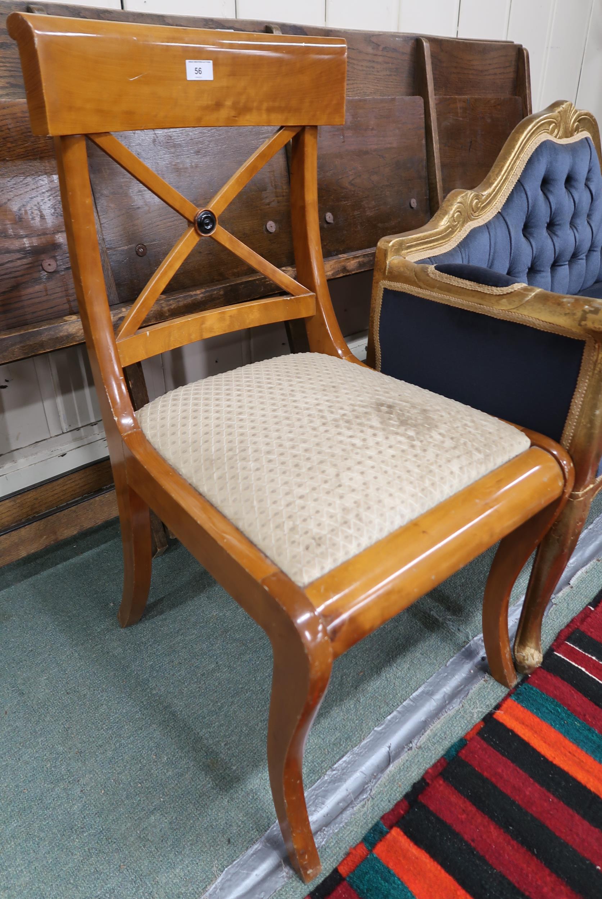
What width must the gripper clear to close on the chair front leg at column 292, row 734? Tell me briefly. 0.047 m wide.
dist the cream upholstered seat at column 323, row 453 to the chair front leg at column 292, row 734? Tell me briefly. It comes to 0.362 m.
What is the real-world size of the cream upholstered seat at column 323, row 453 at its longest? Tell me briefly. Approximately 0.517 m.
